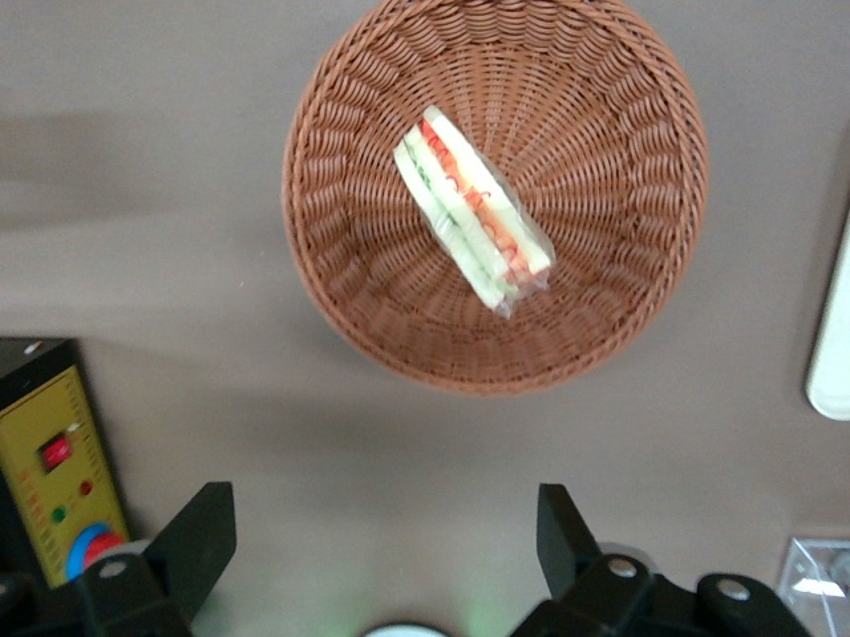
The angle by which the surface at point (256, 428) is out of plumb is 90°.
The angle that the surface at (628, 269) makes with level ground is 60°.
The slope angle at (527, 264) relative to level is 27°.
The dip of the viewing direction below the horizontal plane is 68°.
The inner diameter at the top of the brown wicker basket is 275 mm.
